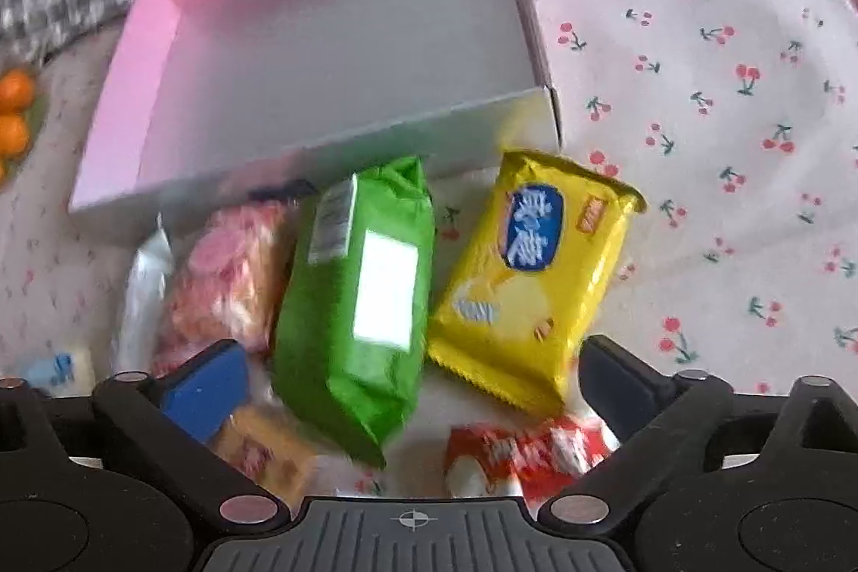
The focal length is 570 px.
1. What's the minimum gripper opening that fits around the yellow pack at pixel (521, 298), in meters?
0.051 m or so.
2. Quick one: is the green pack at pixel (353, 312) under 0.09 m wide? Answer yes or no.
Yes.
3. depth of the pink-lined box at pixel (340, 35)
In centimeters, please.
31.1 cm or so.
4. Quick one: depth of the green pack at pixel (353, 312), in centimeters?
Its depth is about 18.0 cm.
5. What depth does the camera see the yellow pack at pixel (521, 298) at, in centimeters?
Roughly 19.1 cm from the viewpoint.
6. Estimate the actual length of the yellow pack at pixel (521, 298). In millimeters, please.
My estimate is 88 mm.
